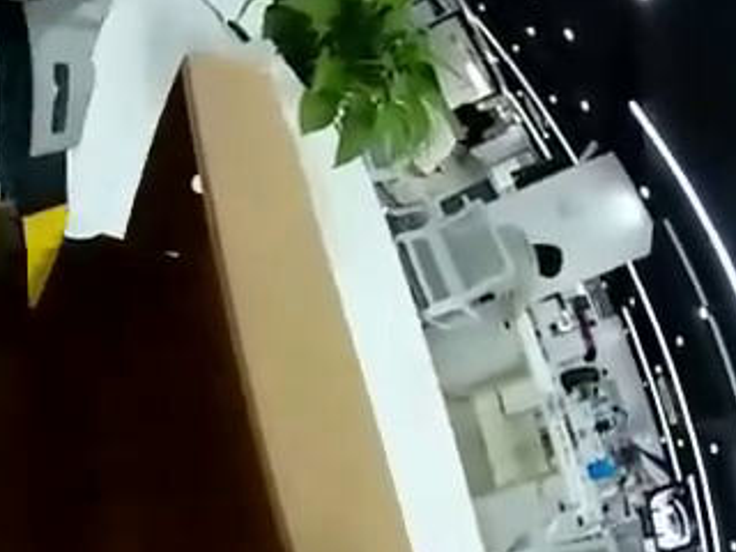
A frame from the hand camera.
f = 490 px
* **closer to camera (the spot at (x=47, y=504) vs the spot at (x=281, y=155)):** spot at (x=281, y=155)
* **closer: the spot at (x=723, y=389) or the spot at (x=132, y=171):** spot at (x=132, y=171)
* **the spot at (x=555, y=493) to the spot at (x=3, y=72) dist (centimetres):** 293.5
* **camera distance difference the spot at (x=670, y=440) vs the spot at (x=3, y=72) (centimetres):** 428.1
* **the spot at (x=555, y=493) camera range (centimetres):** 245.8
